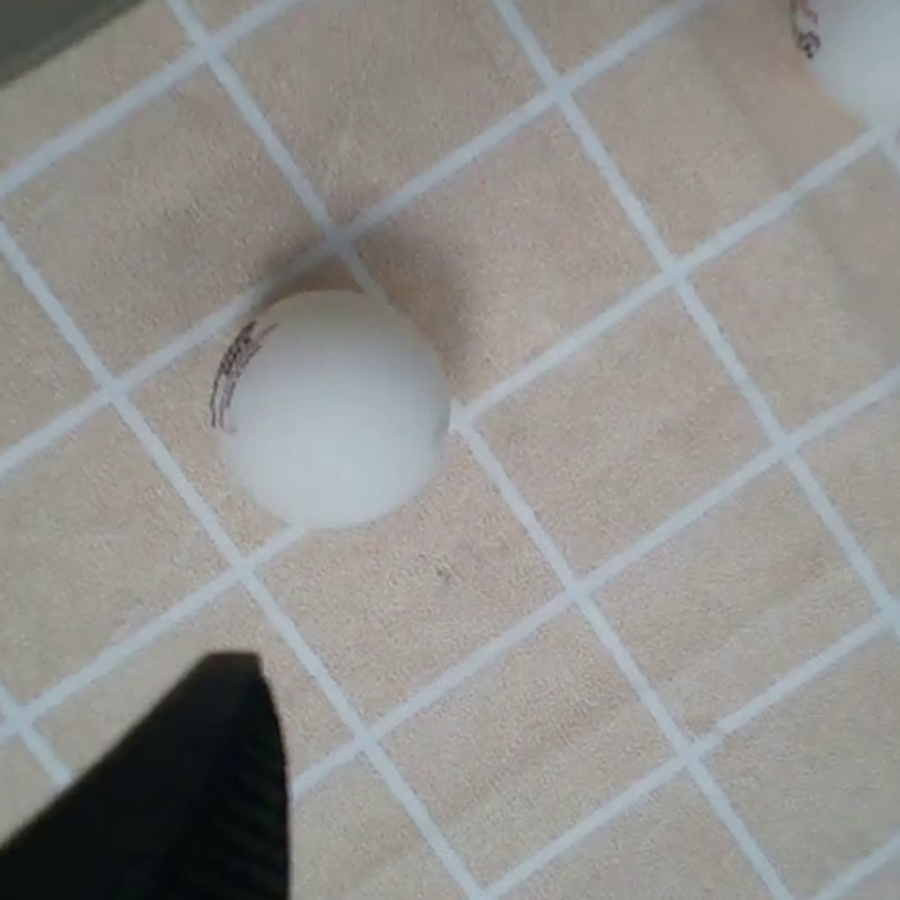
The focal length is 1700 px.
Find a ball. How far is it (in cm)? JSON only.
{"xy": [327, 416], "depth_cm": 27.1}
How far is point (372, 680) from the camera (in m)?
0.315
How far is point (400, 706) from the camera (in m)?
0.317
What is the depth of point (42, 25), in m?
0.206
